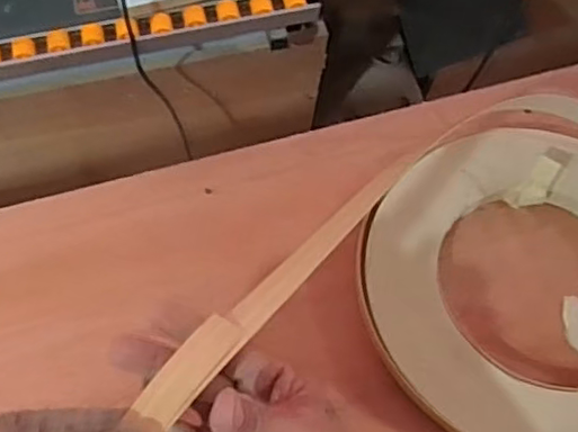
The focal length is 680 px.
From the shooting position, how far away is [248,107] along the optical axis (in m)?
1.172

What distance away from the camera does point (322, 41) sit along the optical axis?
41.40 inches

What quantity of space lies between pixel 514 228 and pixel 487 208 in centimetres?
2.7

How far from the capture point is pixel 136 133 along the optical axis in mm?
1142

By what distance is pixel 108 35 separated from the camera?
0.870 metres

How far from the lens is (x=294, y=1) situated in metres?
0.894

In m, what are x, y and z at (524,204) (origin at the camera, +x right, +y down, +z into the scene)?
(0.184, -0.011, 0.556)

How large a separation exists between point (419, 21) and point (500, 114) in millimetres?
726

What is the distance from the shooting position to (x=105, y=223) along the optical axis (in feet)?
1.785

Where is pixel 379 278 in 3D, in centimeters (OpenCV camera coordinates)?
(6.7, 4.6, 52.8)

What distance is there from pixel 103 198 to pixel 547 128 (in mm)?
385

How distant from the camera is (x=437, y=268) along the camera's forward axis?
0.532 metres

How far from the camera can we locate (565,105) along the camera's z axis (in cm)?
60.1

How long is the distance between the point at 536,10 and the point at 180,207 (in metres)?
1.074

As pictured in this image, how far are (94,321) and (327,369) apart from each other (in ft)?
0.596

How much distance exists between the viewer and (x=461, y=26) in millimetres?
1248

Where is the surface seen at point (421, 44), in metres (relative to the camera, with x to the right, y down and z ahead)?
(0.247, -0.327, 1.296)

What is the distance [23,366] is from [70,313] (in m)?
0.051
